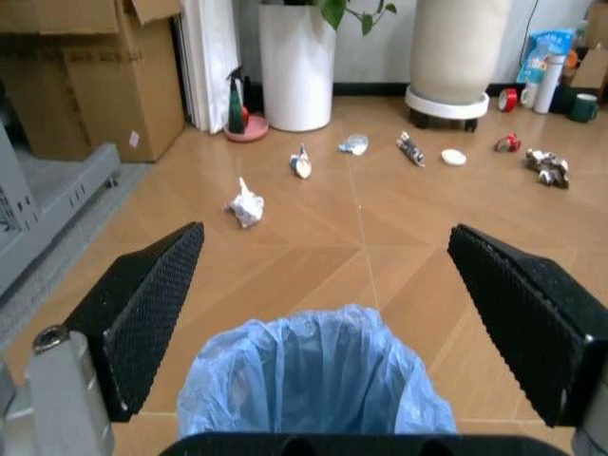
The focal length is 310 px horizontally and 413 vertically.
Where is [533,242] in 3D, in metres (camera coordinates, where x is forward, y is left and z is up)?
(0.897, -0.665, -0.028)

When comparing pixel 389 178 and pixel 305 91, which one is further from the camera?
pixel 305 91

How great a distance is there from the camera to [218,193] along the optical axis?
3.596 ft

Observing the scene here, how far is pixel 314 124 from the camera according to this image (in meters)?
1.484

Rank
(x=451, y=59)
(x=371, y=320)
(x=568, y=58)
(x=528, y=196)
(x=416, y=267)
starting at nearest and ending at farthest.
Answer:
1. (x=371, y=320)
2. (x=416, y=267)
3. (x=528, y=196)
4. (x=451, y=59)
5. (x=568, y=58)

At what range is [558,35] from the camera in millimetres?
1676

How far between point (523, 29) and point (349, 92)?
99.4 centimetres

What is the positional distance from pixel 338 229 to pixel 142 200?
0.681 meters

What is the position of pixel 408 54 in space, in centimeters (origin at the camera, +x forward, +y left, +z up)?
(182.2, -61.3, 77.4)

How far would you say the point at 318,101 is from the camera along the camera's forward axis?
144.5cm

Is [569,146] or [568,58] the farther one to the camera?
[568,58]

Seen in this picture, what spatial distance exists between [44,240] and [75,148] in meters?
0.568

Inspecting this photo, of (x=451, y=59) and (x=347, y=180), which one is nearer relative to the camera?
(x=347, y=180)

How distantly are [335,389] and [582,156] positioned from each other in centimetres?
148.8

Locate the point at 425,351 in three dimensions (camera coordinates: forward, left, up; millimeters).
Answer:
(647, -253, -190)

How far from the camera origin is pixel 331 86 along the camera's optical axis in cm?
148.8

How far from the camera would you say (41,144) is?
1.265 meters

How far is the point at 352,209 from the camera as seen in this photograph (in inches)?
40.15

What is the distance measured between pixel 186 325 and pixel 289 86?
0.979m

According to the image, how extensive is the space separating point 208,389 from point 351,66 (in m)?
1.816

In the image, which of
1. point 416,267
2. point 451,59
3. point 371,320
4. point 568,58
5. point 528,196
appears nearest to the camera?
point 371,320

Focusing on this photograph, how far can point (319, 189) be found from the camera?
1.114 meters

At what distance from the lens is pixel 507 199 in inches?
41.62
